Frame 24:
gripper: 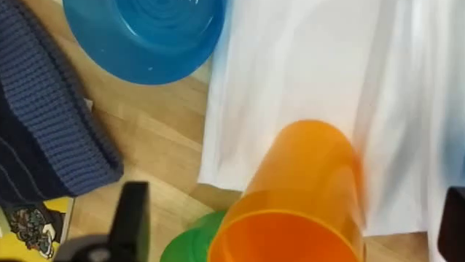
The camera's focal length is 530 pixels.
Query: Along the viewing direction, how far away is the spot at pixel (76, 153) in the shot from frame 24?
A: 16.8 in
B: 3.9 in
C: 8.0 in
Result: A: 16.8 in
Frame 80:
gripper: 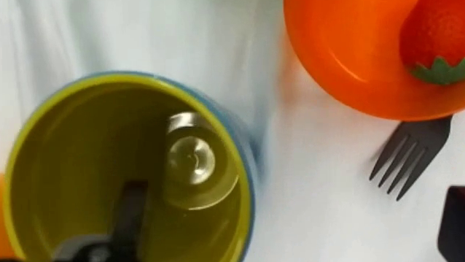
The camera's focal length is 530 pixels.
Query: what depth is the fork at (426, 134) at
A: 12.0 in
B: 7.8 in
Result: A: 12.0 in
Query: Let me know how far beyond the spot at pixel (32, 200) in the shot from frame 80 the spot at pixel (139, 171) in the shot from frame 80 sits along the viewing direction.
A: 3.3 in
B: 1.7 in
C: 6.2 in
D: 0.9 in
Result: A: 3.3 in
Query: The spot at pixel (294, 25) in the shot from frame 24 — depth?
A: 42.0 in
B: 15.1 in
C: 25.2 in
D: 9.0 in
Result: B: 15.1 in
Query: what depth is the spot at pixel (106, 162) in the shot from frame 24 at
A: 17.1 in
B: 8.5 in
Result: A: 17.1 in
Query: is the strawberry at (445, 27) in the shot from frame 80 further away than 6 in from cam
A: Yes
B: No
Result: A: Yes
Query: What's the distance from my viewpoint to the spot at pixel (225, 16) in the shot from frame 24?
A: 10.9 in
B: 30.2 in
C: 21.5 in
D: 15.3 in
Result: D: 15.3 in
